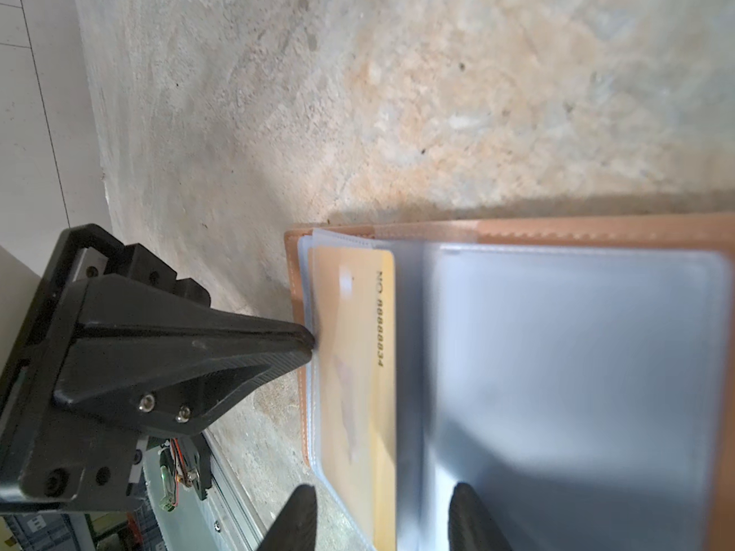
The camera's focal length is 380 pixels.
Give the depth of the spot at (480, 347) relative to the camera.
A. 6 inches B. 4 inches C. 2 inches
B.
Along the viewing direction, how far away is the spot at (734, 423)?
A. 2 inches B. 22 inches C. 10 inches D. 5 inches
A.
How far off is the spot at (276, 405) from whoever took this picture?
A. 9 inches B. 5 inches
A.
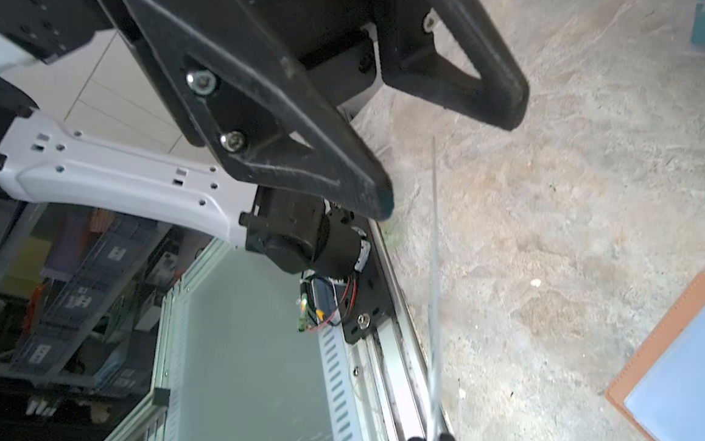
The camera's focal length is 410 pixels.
Give the depth of the spot at (374, 74) relative to the camera.
A. 7 inches B. 4 inches C. 2 inches D. 13 inches
A.
Along the viewing direction, how far away is the spot at (358, 39)?
A. 6 inches B. 21 inches C. 12 inches D. 3 inches
A.
How far off is the spot at (201, 327) from whoever took this picture?
A. 31 inches B. 62 inches
A.
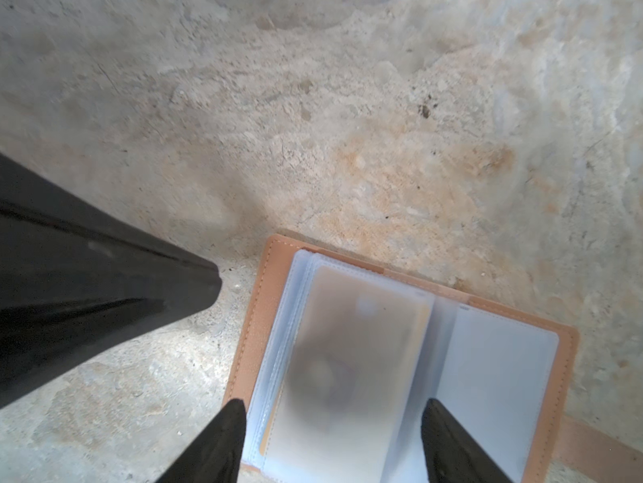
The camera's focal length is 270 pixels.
Give the depth of the spot at (236, 306) relative to the camera.
A. 9 inches B. 2 inches C. 5 inches D. 3 inches
C.
Along the viewing direction, how far away is the spot at (129, 72)?
A. 3 inches B. 6 inches
B.
How far off is the spot at (37, 73) from whoever took this picture?
A. 3 inches B. 6 inches C. 10 inches D. 2 inches
B.
